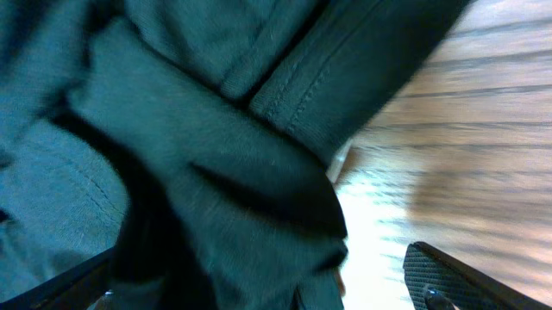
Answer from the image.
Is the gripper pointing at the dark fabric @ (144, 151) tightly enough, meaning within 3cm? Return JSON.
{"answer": false}

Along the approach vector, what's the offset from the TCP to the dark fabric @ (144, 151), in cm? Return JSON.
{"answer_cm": 1.7}

